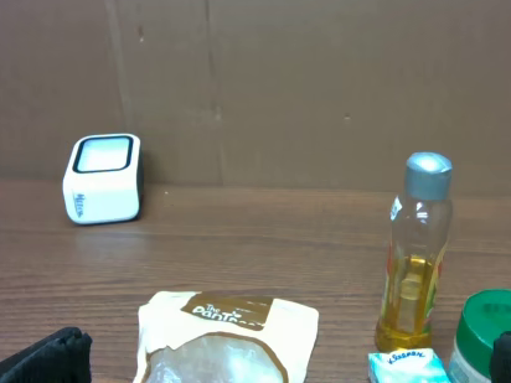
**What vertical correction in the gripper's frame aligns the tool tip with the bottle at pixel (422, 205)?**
down 1.8 in

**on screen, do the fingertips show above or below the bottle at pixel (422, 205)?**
below

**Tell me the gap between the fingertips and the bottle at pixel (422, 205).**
8.0 in

